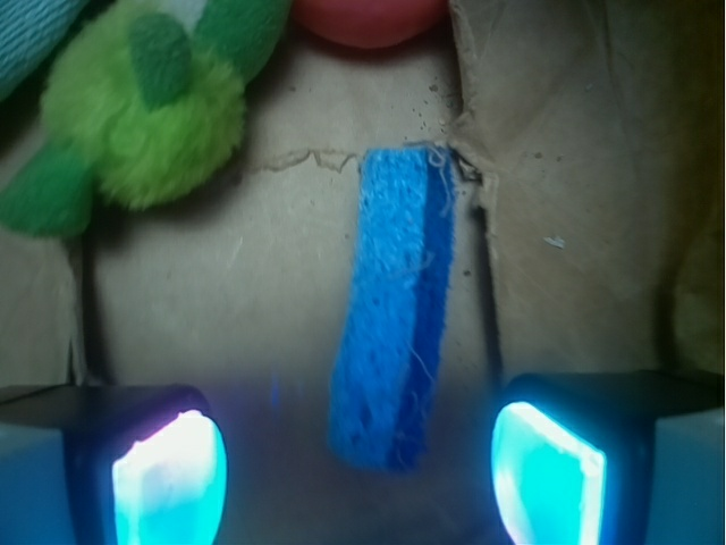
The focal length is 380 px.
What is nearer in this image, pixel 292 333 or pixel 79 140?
pixel 79 140

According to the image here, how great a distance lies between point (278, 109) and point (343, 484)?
10.3cm

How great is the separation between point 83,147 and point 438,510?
0.398 feet

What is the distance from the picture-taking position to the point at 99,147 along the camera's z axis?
7.2 cm

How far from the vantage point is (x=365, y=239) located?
0.081 metres

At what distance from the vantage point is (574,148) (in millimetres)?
106

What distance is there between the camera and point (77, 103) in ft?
0.235

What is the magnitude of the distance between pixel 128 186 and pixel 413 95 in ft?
0.258

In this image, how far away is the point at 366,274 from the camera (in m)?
0.080

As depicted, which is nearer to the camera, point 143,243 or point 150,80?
point 150,80

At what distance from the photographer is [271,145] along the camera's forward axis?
10.3 cm

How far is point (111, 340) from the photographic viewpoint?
0.320ft

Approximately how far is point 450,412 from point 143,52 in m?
0.109

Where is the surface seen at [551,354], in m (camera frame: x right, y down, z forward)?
(0.058, 0.022, 0.103)

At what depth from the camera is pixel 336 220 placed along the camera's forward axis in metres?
0.103

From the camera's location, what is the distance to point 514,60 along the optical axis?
9.9 cm

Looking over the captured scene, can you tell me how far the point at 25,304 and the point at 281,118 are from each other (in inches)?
3.41

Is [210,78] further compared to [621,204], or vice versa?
[621,204]

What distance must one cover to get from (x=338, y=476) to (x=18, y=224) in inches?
3.75

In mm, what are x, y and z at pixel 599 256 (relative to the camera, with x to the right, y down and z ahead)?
(75, -6, 107)

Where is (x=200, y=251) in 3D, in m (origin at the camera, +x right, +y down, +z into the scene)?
(-0.039, -0.007, 0.100)
